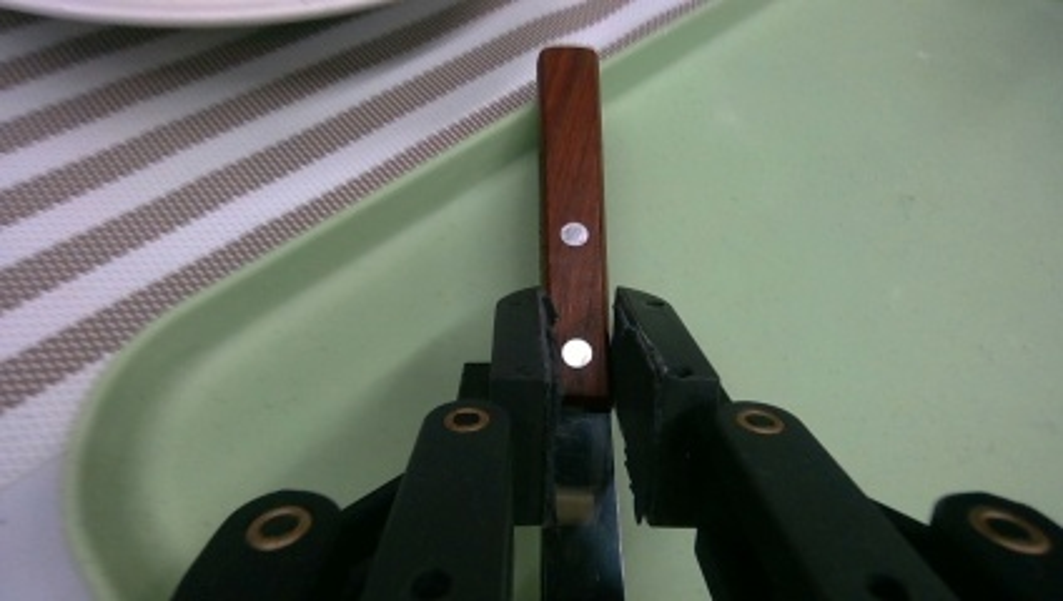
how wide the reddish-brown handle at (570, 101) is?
1.2 centimetres.
